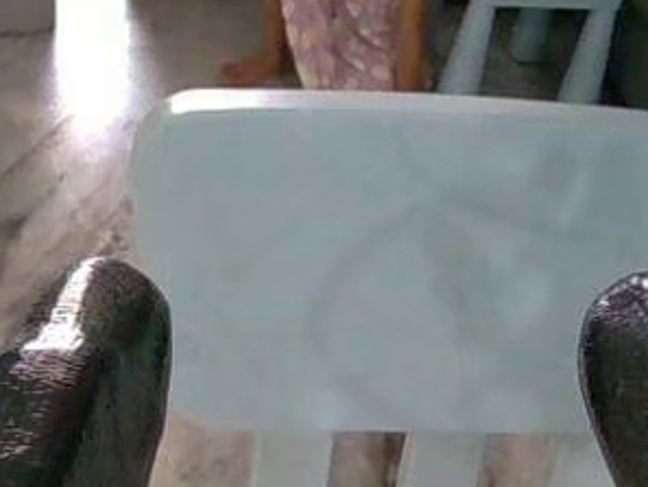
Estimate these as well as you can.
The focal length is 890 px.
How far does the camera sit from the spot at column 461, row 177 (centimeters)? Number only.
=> 41.6
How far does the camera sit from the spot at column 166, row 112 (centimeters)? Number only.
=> 40.0
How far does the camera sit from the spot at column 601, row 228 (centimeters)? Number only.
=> 43.7
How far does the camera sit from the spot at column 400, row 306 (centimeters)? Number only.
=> 44.5
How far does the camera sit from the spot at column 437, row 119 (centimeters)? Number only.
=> 40.4
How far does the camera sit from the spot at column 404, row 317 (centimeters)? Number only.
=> 44.9
